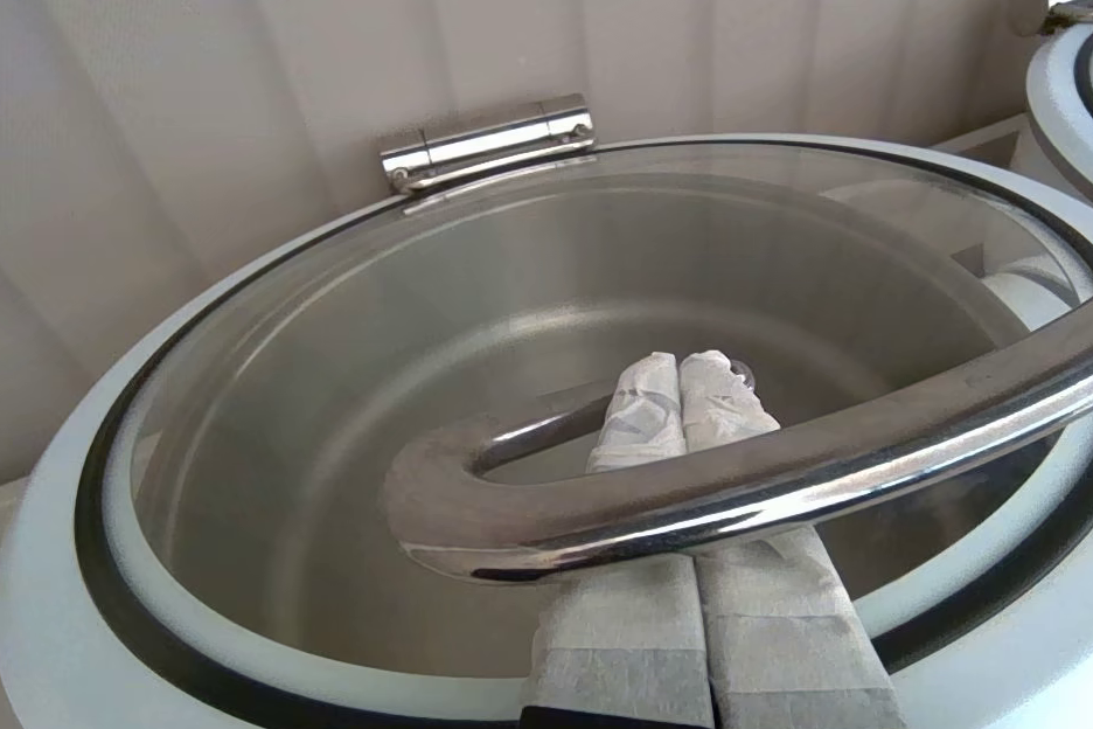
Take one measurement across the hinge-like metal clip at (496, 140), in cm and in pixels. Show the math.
Actual span ≈ 11.9 cm
Edges: (384, 169), (590, 117)
Apparent span = sqrt((590 - 384)^2 + (169 - 117)^2) = 212 px
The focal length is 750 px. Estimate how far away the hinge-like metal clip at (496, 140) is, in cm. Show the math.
Depth = focal length * actual span / apparent span = 750 * 11.9 / 212 = 42.1 cm
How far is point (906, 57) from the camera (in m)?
0.545
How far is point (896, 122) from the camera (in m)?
0.581
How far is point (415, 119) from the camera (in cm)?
40.6
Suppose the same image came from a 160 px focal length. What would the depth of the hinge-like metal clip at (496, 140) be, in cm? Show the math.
Depth = focal length * actual span / apparent span = 160 * 11.9 / 212 = 9.0 cm
